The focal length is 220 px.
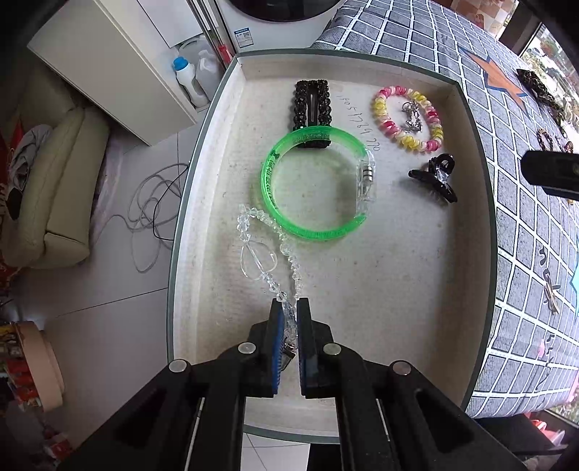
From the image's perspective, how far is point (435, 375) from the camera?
130mm

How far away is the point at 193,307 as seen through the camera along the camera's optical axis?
0.490 ft

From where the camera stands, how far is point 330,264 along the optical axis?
0.147 metres

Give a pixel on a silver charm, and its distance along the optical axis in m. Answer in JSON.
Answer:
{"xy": [413, 116], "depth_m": 0.152}

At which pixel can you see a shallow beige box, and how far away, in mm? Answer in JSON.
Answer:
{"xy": [203, 152], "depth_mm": 141}

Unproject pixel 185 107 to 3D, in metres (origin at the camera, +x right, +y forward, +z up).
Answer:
(-0.456, 0.741, 0.600)

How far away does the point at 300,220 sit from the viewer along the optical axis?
0.152 meters

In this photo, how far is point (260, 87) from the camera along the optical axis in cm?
17.3

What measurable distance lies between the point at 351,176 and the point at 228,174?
94 mm

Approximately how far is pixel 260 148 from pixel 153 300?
854 millimetres

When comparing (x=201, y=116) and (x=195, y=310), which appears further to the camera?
(x=201, y=116)

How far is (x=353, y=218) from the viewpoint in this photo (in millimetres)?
138

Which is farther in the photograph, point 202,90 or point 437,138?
point 202,90

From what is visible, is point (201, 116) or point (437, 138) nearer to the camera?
point (437, 138)

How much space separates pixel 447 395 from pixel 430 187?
168 millimetres

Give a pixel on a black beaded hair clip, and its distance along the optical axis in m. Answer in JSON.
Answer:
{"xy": [311, 105], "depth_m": 0.156}

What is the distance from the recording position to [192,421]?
49 mm

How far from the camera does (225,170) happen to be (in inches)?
6.51

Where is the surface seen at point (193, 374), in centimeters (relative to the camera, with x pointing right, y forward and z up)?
(-3.5, 6.4, -4.4)

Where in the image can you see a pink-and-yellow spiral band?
(384, 123)

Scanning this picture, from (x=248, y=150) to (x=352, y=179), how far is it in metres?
0.085

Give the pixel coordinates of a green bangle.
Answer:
[275, 203]

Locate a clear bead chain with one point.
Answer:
(242,226)
